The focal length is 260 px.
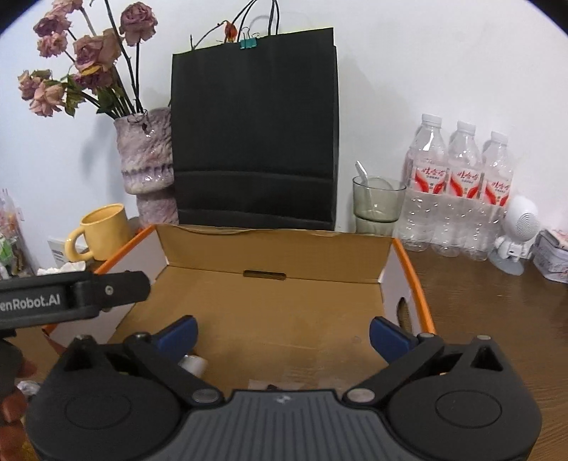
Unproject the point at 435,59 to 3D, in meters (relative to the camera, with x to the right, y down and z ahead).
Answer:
(0.242, -0.316, 0.284)

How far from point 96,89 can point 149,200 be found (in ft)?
0.772

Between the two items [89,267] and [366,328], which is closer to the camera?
[366,328]

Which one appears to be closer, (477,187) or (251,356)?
(251,356)

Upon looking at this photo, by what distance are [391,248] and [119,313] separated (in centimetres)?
34.3

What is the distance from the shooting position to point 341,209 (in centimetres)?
46.3

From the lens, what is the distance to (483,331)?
0.812 feet

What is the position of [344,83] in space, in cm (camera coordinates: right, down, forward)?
(9.5, -27.8, 35.4)

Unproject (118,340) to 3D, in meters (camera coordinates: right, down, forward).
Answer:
(-0.195, 0.100, 0.252)

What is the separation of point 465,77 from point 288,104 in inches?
12.18

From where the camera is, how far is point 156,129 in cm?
37.3

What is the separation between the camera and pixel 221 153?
1.171 feet

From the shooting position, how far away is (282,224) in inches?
15.05

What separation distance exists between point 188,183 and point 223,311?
8.53 inches

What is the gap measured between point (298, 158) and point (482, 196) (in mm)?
301

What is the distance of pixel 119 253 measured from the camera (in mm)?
277

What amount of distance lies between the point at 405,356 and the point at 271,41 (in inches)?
14.56

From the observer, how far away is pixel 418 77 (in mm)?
313

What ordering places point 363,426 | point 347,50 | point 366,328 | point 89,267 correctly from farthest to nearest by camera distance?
point 89,267 → point 347,50 → point 366,328 → point 363,426

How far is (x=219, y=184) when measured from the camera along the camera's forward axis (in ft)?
1.250

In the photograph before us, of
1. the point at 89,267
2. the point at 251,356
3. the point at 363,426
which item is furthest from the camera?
the point at 89,267

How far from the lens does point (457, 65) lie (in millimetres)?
275

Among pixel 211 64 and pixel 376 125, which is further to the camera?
pixel 376 125
